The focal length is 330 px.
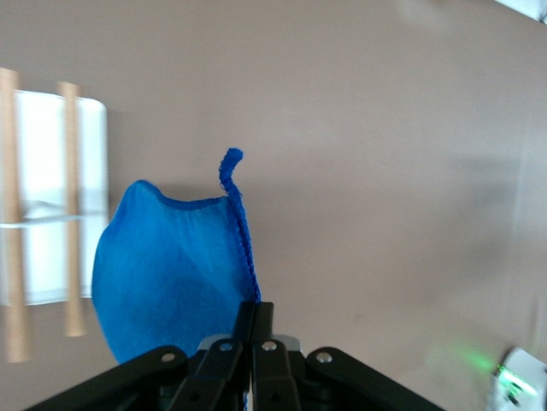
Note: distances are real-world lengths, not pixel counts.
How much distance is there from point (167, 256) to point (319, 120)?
43.0 cm

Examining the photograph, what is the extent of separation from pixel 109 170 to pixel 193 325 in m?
0.312

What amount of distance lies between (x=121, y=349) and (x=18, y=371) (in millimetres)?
328

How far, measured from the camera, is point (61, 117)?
1.236 feet

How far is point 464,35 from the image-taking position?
71.7 centimetres

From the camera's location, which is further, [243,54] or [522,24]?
[522,24]

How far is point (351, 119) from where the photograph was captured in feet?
1.946

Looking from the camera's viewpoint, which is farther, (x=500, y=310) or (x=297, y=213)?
(x=500, y=310)

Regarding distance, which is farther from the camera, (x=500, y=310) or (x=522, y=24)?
(x=500, y=310)

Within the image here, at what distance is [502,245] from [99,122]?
1.012m

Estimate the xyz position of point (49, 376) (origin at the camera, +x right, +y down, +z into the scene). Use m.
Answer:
(-0.284, 0.209, 0.411)

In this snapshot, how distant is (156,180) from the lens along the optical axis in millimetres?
443

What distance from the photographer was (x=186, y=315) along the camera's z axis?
0.176 m

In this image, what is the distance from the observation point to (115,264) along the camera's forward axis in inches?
8.07

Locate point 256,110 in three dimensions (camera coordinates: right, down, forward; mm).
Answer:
(-29, -149, 501)

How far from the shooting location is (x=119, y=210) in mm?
222

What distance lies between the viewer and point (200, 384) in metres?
0.090

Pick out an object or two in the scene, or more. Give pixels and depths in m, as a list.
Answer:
- white rack (52, 197): 0.382 m
- blue towel (167, 273): 0.188 m
